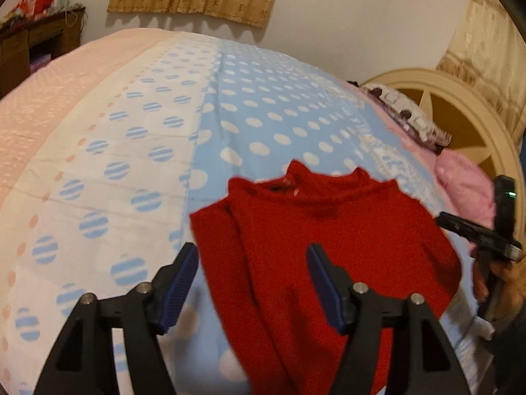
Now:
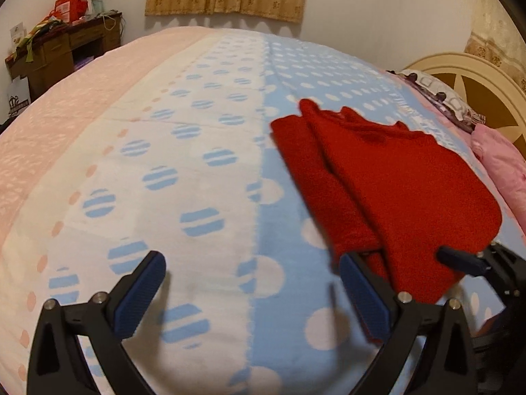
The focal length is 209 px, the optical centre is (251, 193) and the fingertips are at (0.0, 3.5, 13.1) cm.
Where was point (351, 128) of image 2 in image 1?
[295, 204]
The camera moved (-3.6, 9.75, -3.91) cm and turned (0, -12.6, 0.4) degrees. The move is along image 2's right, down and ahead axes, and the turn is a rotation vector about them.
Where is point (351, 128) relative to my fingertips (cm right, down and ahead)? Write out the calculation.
In image 1: (295, 204)
Lens distortion: too large to triangulate
Estimated depth ≈ 24.5 cm
Right of the camera ≈ 13.3 cm
Down from the camera ≈ -8.6 cm
From the fingertips = (right, down, depth) - fingertips = (13.3, -8.6, 24.5) - (0.0, 3.5, 13.1) = (13.3, -12.1, 11.4) cm
If I closed now, would that point be between the fingertips? no
